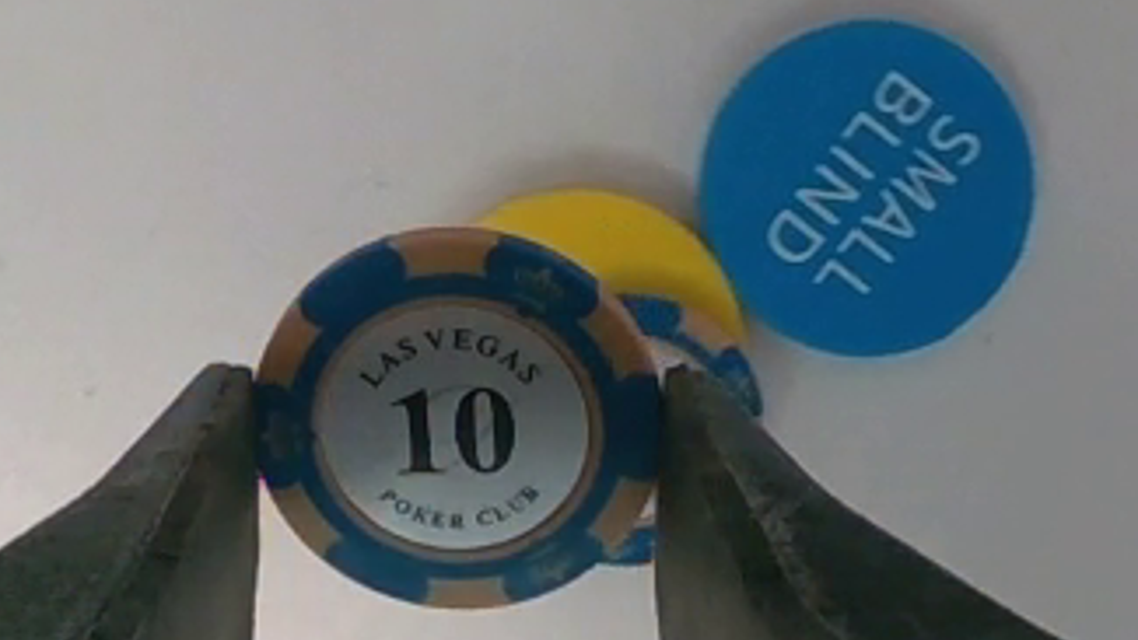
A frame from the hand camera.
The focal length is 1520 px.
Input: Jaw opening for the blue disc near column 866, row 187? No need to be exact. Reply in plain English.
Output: Close to 5 cm.
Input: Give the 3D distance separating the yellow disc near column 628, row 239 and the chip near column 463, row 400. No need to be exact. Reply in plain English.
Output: They're about 9 cm apart.
